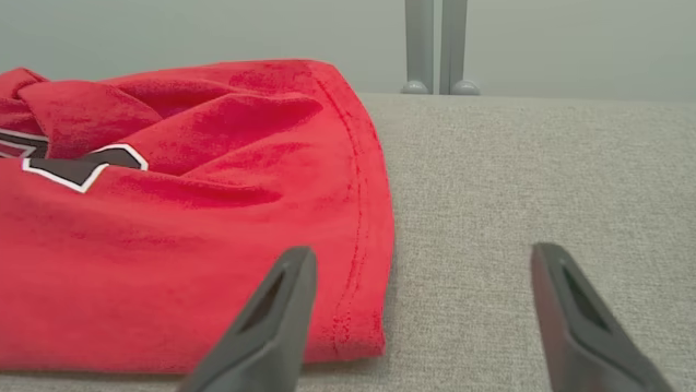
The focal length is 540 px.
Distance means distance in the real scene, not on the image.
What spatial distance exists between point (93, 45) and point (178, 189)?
2.100 ft

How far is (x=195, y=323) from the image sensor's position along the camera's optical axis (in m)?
0.207

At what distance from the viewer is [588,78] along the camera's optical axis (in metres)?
0.690

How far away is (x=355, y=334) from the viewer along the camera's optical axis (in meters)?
0.196

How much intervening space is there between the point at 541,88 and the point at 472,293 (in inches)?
21.80

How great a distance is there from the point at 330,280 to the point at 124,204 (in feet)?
0.344

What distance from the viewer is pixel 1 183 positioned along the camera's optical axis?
0.854 feet

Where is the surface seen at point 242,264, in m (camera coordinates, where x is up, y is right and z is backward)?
(-0.028, -0.043, -0.224)

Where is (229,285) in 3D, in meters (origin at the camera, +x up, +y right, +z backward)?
(-0.036, -0.046, -0.217)

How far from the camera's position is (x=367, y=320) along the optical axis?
19.8cm

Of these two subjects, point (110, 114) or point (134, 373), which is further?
point (110, 114)

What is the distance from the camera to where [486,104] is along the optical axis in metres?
0.410

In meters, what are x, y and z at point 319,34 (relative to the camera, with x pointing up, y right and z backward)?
(0.213, -0.036, -0.731)

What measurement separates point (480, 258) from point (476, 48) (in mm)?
515

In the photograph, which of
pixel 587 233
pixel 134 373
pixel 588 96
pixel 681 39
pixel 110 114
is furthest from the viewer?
pixel 588 96

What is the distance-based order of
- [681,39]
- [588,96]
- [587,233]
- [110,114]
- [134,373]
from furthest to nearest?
[588,96], [681,39], [110,114], [587,233], [134,373]

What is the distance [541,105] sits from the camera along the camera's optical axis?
40.2 cm

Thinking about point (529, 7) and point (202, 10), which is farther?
point (202, 10)

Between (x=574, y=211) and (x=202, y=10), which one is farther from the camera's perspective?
(x=202, y=10)

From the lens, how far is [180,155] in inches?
11.81

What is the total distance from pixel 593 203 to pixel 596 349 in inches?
8.96

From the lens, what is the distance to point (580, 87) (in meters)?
0.698

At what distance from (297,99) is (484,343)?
7.27 inches
